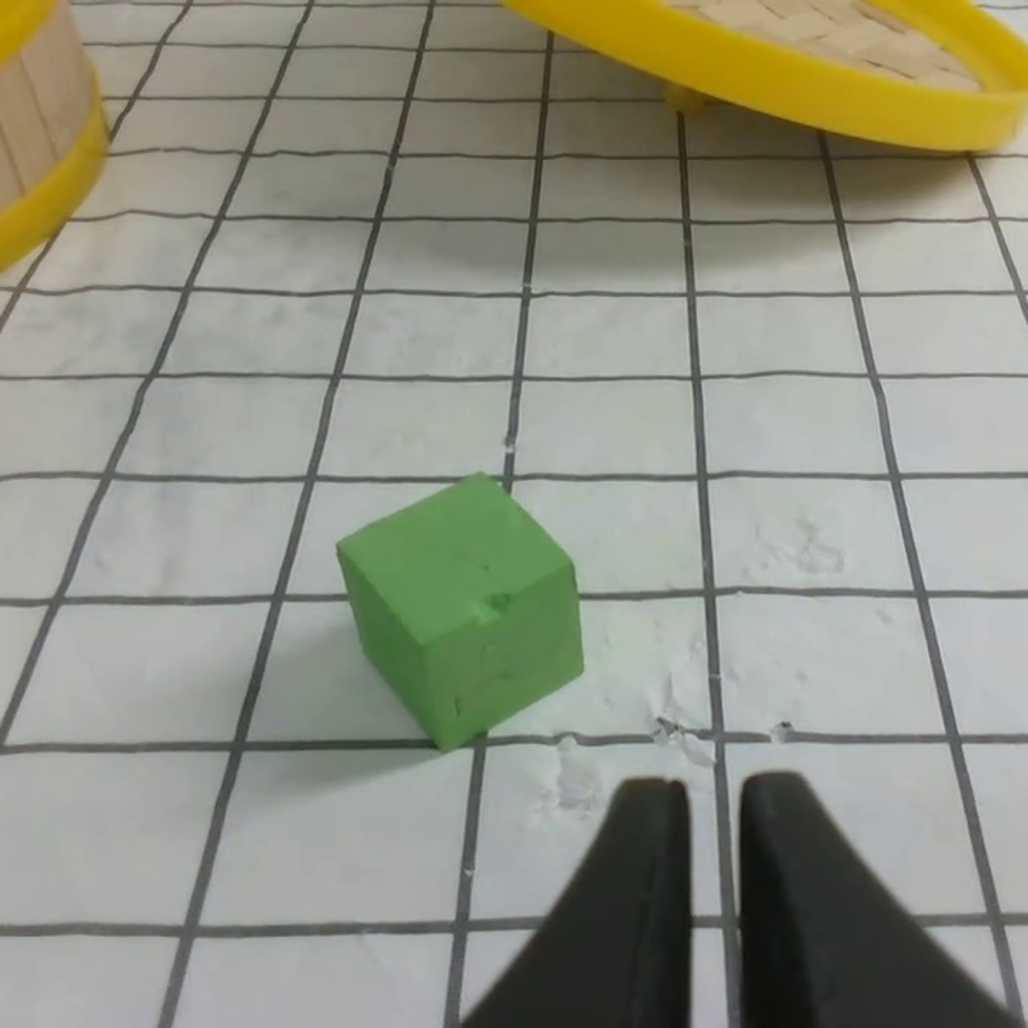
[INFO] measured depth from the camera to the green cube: 9.5 inches
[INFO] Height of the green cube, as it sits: 1.4 inches
